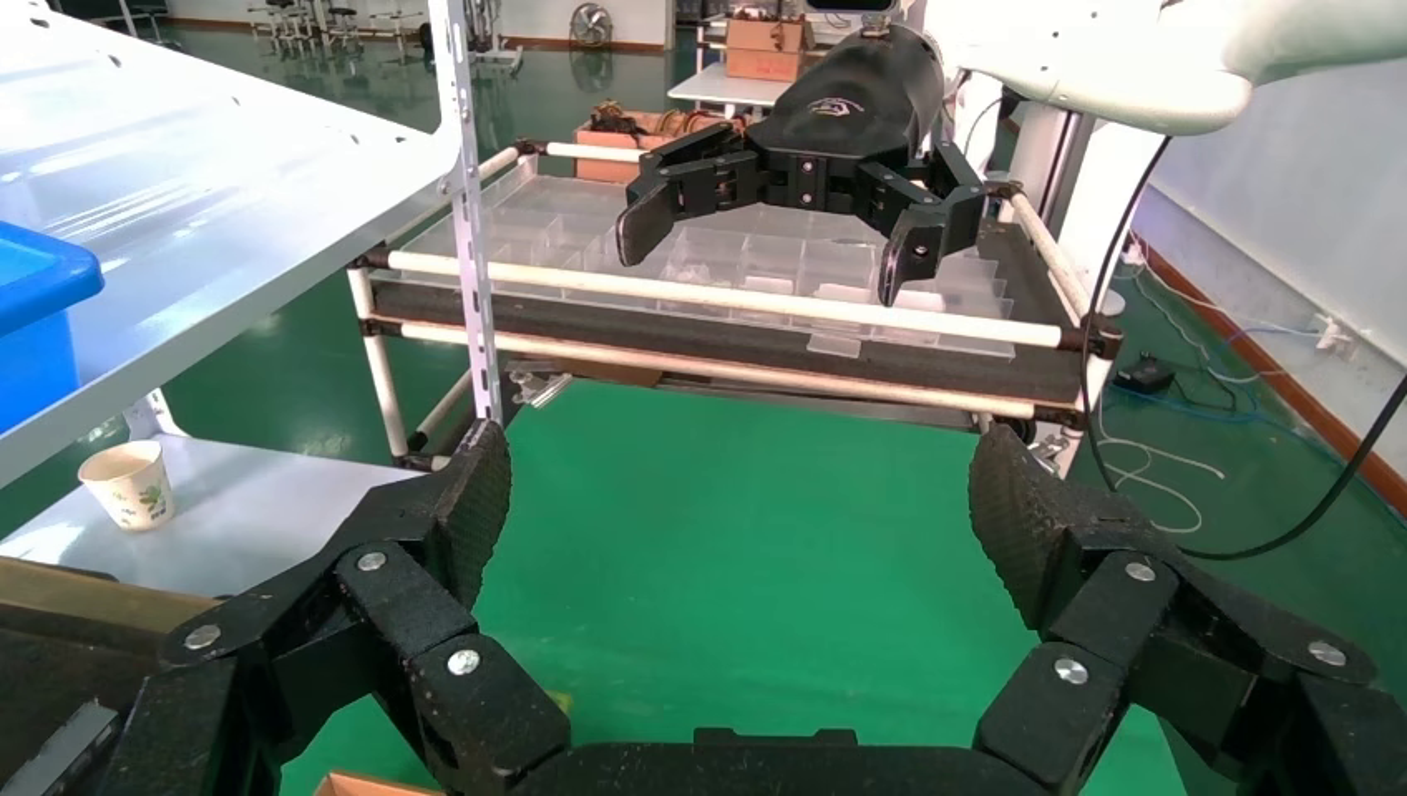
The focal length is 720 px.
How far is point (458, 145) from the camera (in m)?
0.604
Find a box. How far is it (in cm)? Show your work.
Location: (769, 45)
Endpoints: (727, 51), (807, 51)
Span in pixels = 807 − 727 = 80 px
Physical span ≈ 37.3 cm
Depth = focal length × physical span ÷ span in pixels = 720 × 37.3 ÷ 80 = 335.7 cm
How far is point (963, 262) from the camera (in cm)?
117.1
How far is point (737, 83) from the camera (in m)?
3.284
